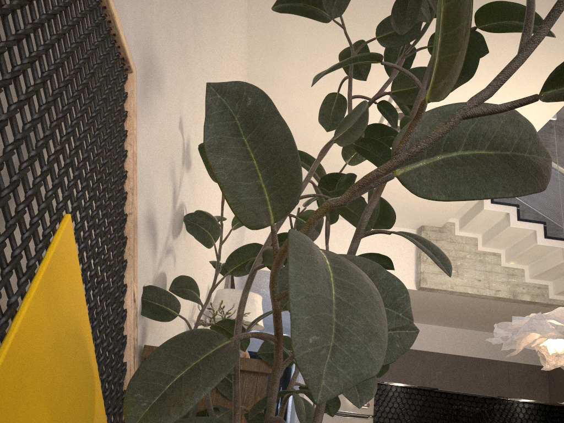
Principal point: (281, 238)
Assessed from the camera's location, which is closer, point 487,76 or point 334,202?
point 334,202

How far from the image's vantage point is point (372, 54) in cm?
88

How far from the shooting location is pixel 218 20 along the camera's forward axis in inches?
87.7

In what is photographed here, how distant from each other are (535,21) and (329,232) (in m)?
0.95

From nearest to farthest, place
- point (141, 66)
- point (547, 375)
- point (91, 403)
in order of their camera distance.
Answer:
1. point (91, 403)
2. point (141, 66)
3. point (547, 375)

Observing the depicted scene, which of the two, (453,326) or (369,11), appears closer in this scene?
(369,11)

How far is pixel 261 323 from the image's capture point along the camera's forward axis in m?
3.16

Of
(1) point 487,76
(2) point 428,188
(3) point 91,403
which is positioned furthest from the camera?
(1) point 487,76

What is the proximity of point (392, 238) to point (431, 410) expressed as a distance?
9.73 ft

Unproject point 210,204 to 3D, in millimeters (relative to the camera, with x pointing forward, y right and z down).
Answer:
(2749, -402, -190)

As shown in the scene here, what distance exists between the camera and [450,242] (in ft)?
20.4

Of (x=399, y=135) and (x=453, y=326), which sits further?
(x=453, y=326)

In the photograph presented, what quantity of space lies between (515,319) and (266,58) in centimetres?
260

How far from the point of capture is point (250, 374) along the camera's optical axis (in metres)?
1.58

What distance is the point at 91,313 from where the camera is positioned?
1.92ft

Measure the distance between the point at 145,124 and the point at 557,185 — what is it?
18.1 feet

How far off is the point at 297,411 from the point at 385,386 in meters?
6.92

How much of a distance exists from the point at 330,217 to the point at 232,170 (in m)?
0.89

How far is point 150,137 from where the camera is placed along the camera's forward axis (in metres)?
1.36

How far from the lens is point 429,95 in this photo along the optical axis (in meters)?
0.45

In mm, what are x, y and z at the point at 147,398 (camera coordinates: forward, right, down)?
(586, -161, 193)

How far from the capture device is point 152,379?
23.5 inches

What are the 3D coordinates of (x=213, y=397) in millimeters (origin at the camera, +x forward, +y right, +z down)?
(1551, -218, 507)
